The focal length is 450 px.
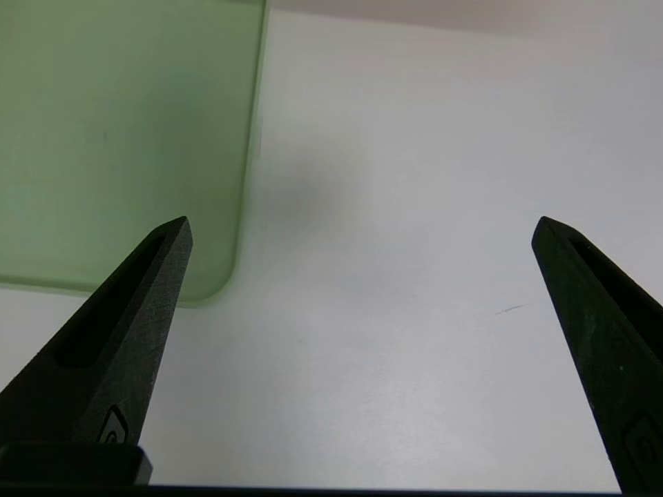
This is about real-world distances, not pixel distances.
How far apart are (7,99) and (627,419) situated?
400 mm

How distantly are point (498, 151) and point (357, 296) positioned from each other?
152mm

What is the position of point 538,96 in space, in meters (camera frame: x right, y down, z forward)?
(0.157, -0.115, 0.343)

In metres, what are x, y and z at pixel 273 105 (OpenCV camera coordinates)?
(-0.043, -0.106, 0.331)

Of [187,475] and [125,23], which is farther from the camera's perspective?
[125,23]

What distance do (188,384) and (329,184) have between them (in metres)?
0.17

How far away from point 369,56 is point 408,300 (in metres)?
0.18

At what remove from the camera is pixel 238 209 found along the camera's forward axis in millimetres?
322

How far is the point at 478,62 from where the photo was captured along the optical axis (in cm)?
34.2

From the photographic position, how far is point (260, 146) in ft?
1.07

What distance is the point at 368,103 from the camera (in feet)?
1.10

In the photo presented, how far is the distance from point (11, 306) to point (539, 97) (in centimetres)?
41.5

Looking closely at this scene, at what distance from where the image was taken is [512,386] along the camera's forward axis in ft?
1.06

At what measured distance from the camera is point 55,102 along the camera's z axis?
12.63 inches

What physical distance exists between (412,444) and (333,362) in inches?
3.17

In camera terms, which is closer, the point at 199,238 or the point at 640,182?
the point at 199,238

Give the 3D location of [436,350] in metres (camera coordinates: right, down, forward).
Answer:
(0.076, 0.073, 0.322)

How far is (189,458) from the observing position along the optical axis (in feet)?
1.01

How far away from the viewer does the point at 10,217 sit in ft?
1.02

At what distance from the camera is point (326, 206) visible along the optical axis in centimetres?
32.7
